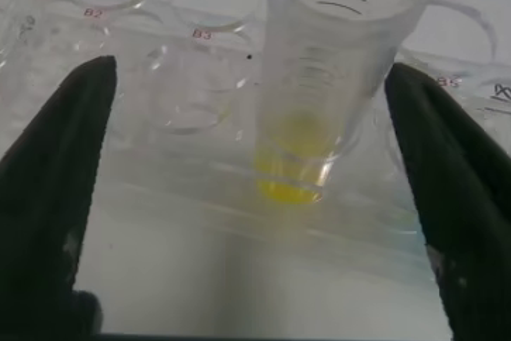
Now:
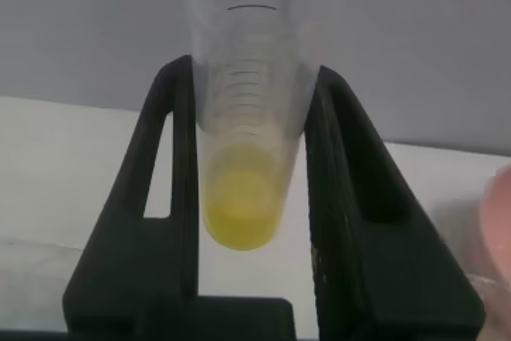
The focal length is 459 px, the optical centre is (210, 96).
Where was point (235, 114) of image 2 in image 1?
moved
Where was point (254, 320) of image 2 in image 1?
on the gripper
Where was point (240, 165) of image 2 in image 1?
moved
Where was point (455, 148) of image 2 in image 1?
out of view
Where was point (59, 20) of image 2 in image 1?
out of view
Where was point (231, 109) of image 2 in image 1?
moved
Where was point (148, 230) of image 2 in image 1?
on the gripper
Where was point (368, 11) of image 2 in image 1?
out of view
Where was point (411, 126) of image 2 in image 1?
out of view
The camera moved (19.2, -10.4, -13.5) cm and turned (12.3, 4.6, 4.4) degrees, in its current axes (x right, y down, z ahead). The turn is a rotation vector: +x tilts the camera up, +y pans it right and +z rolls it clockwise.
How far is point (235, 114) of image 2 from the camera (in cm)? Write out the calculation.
In image 1: it moved, so can't triangulate
Depth ≈ 11.3 cm
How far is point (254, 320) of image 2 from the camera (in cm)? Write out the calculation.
In image 1: it moves with the camera, so can't triangulate
Depth ≈ 6.3 cm
